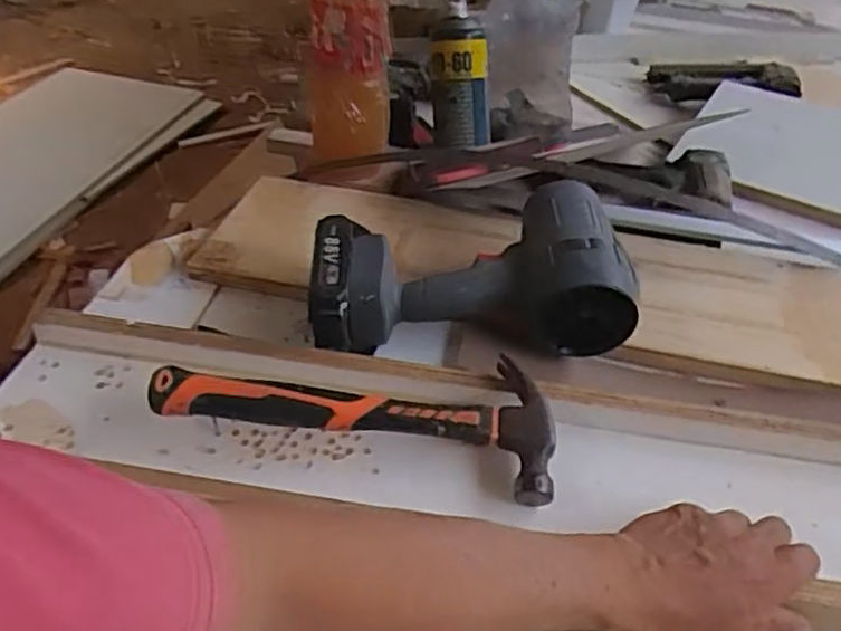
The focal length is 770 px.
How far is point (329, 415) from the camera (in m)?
0.522
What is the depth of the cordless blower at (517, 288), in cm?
65.1
